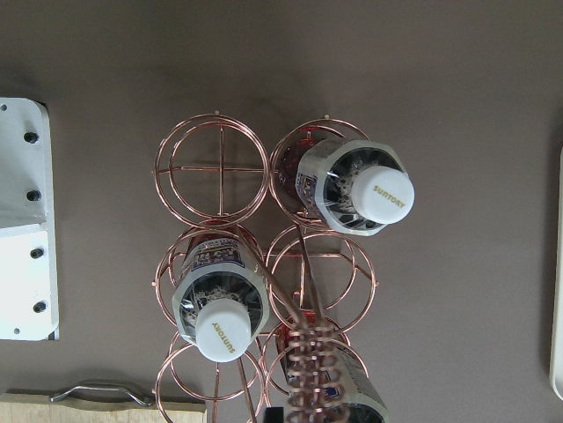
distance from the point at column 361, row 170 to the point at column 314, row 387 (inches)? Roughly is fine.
~5 inches
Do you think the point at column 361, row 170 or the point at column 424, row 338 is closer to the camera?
the point at column 361, row 170
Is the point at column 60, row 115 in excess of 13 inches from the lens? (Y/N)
Y
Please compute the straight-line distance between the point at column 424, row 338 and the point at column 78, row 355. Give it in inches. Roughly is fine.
~15 inches
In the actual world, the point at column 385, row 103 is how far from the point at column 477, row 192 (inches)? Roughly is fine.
~5 inches
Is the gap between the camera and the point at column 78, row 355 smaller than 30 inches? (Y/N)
Y
